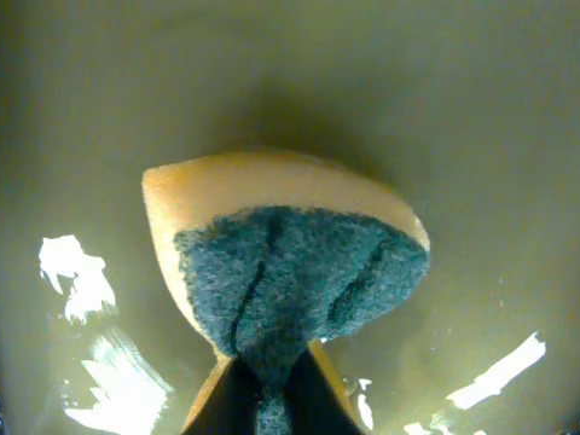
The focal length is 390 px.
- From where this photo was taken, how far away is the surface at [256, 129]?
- 8.7 cm
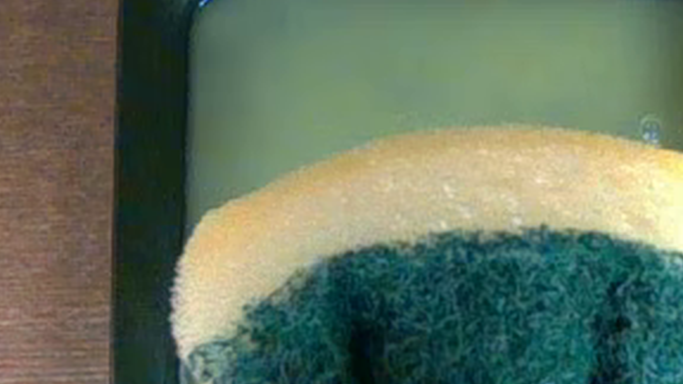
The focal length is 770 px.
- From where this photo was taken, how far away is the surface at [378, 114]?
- 25.2 cm
